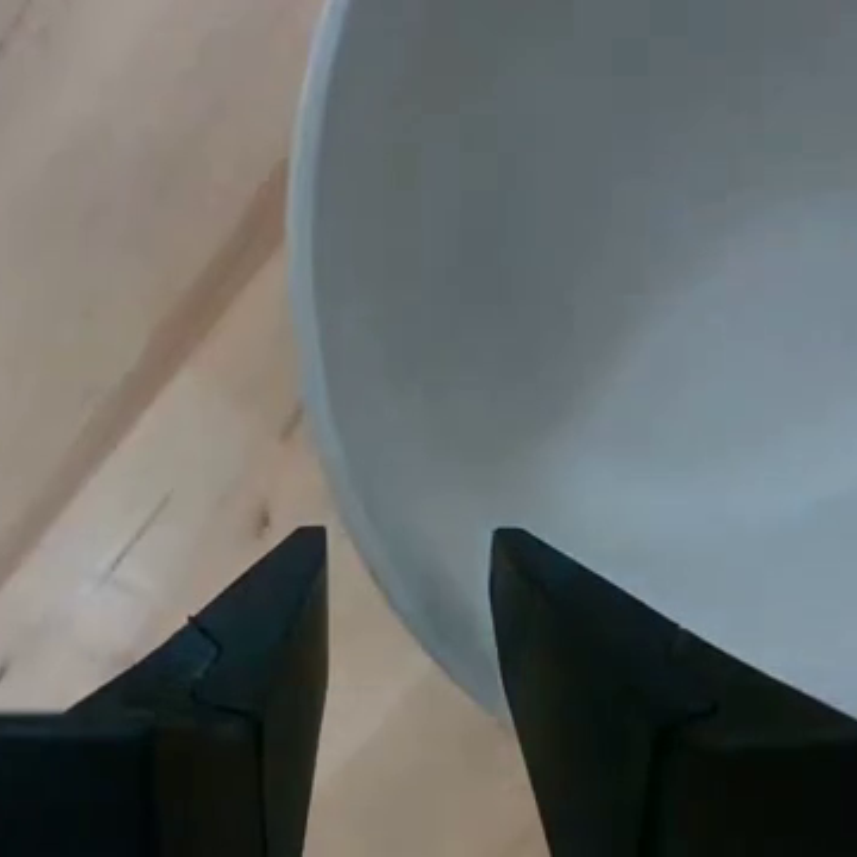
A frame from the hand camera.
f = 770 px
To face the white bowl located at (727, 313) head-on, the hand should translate 67 mm right and 25 mm up.
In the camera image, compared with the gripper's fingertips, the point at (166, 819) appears lower.
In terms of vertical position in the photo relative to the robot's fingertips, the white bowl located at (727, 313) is further up.
